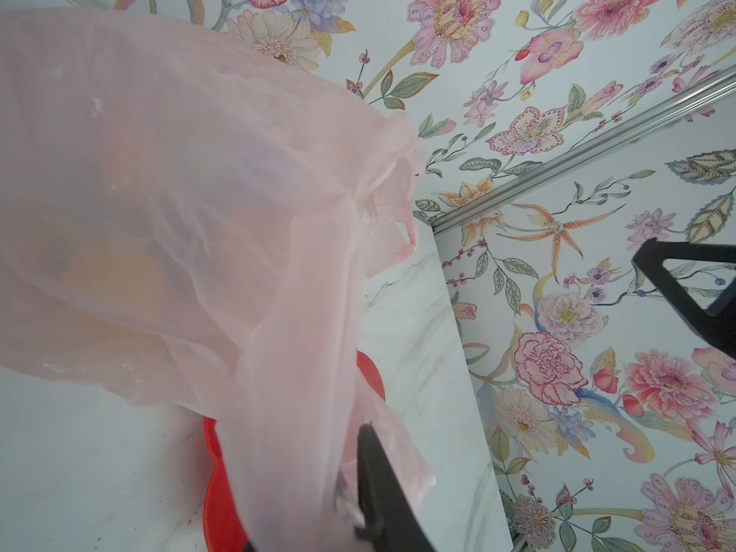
- depth from camera for the surface at (229, 30)
- about 15.9 in
- depth from camera for the surface at (430, 522)
- about 19.5 in
- depth from camera for the surface at (538, 138)
- about 29.1 in
- depth from camera for the surface at (433, 367)
- about 26.0 in
- depth from camera for the surface at (382, 510)
- about 2.5 in
